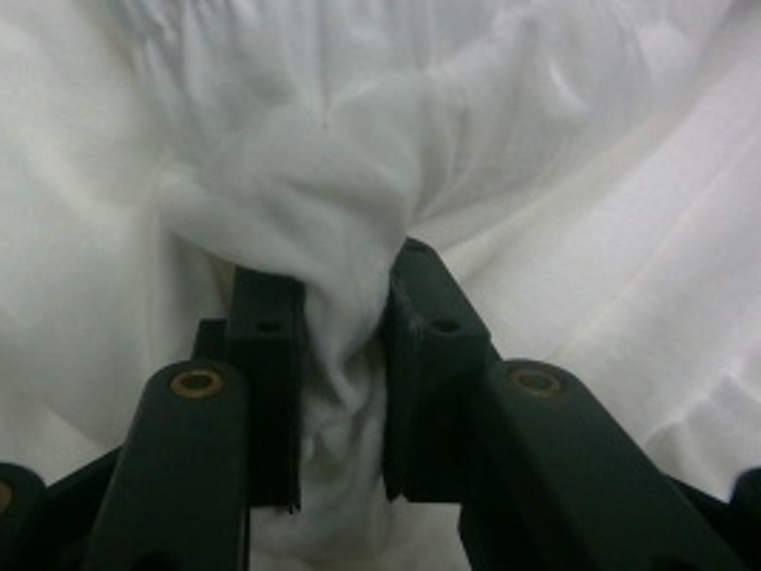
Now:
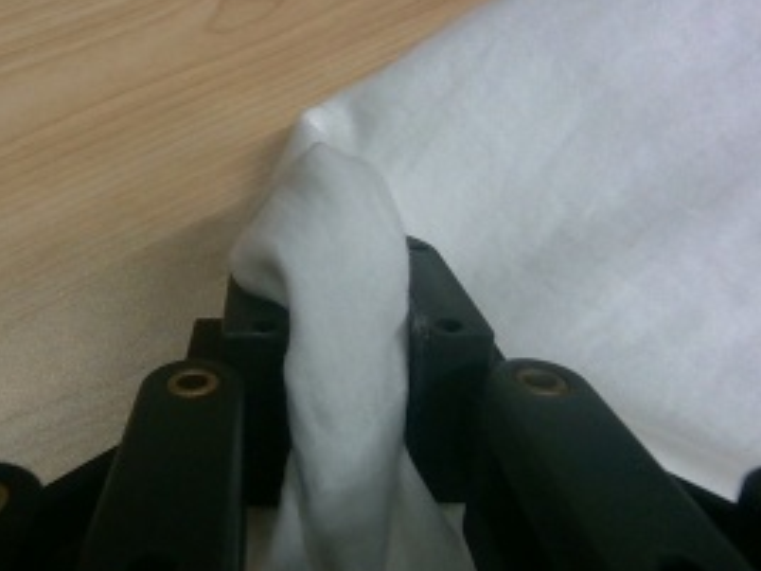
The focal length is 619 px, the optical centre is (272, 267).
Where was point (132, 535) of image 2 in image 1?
on the gripper
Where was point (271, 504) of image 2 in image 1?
moved
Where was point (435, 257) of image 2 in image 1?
on the gripper
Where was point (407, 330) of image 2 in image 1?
moved
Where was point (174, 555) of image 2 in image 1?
on the gripper
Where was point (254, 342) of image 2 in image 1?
on the gripper
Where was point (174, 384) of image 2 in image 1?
on the gripper
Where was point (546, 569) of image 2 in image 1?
on the gripper
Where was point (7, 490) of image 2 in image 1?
on the gripper
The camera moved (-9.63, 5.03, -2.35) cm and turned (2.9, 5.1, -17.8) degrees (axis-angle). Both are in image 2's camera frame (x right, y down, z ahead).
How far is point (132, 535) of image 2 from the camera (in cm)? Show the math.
Match in image 1: it moves with the camera, so can't triangulate
Depth by eye ≈ 5.3 cm
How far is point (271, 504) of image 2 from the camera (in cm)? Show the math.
Match in image 1: it moved, so can't triangulate
Depth by eye ≈ 8.1 cm
